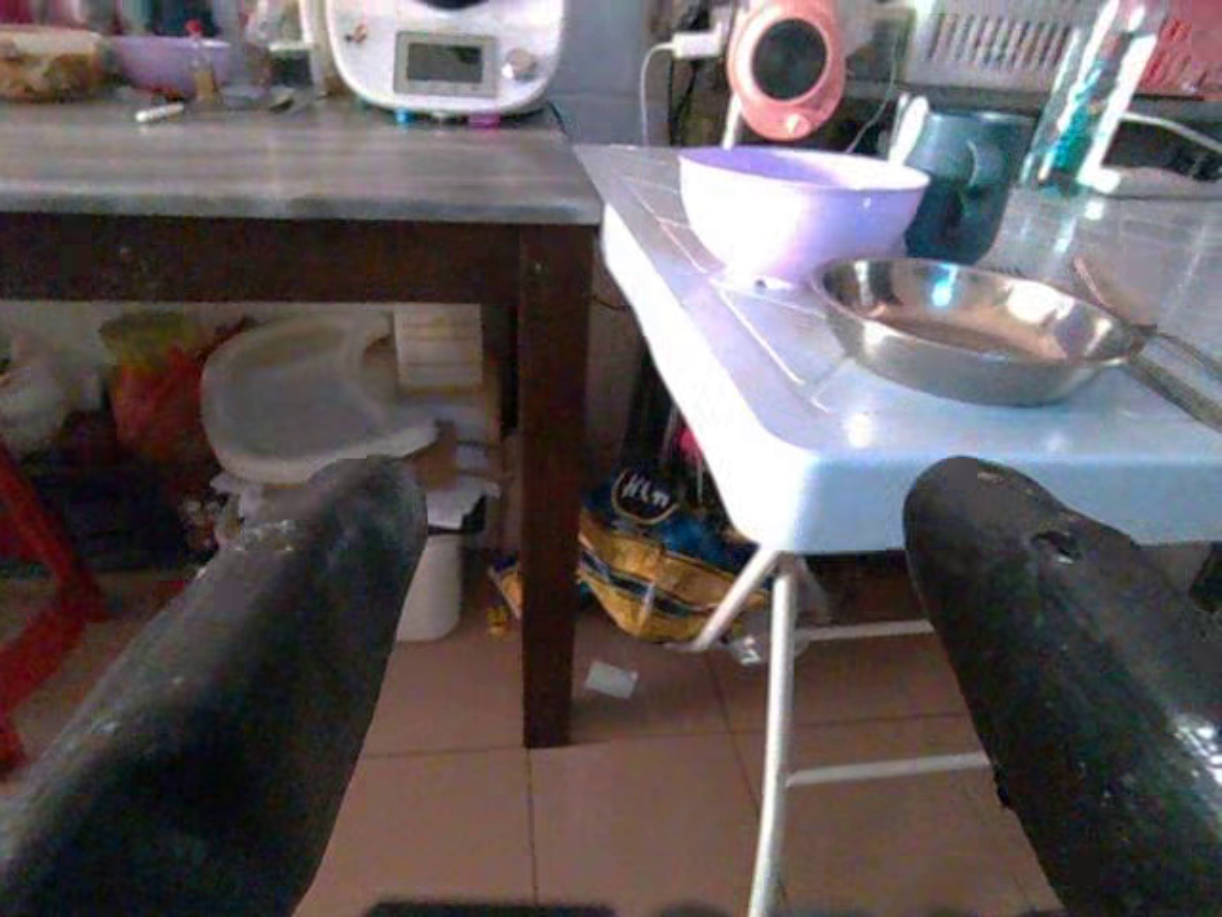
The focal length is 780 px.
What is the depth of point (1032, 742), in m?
0.072
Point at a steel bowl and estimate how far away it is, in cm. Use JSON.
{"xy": [961, 362], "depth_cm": 30.2}
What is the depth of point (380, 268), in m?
0.632
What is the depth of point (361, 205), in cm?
58.7
